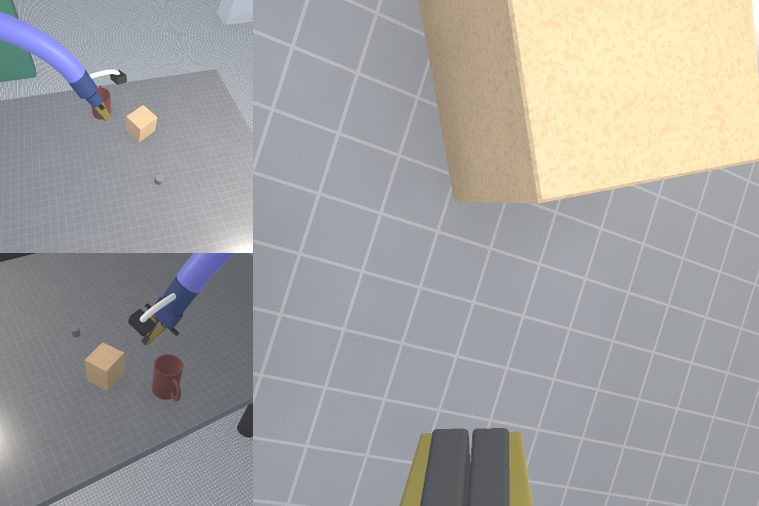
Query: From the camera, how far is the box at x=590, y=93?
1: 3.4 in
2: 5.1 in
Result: 2
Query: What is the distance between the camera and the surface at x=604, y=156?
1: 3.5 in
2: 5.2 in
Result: 2
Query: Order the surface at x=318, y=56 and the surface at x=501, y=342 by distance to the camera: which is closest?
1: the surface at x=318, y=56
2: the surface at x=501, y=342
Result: 1
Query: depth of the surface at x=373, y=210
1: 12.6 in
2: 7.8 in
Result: 2
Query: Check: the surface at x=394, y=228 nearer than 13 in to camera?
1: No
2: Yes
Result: 2
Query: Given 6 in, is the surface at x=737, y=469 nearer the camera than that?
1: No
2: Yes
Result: 1
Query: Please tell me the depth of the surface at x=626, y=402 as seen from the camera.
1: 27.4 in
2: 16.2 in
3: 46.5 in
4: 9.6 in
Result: 4
